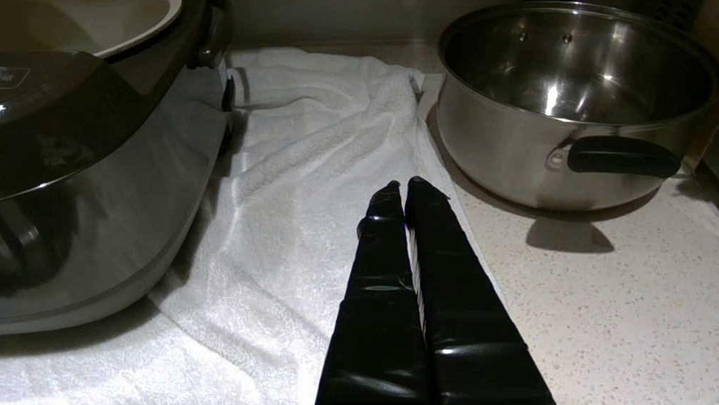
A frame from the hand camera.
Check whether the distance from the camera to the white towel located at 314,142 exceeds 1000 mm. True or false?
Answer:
false
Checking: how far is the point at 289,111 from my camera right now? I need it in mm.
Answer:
I'd estimate 535 mm.
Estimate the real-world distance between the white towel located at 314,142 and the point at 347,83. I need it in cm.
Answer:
It's about 11.6 cm.
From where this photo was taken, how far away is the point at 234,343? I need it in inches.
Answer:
I'd estimate 13.1 in.
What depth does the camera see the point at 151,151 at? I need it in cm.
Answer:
Maybe 29.5 cm.
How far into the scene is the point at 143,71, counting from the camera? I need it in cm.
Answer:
Its depth is about 31.1 cm.
